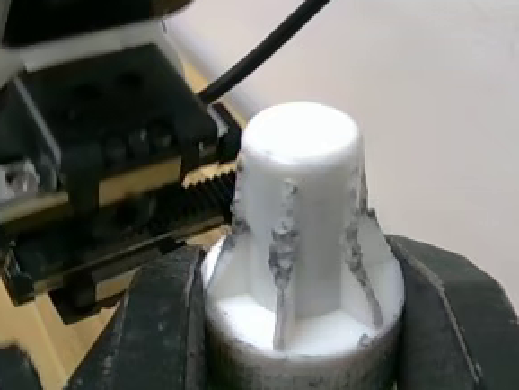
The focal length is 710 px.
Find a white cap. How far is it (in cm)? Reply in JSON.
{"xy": [304, 281], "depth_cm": 8.0}
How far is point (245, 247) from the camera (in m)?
0.08
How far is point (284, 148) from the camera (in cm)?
7.5
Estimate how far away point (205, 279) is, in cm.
8.6
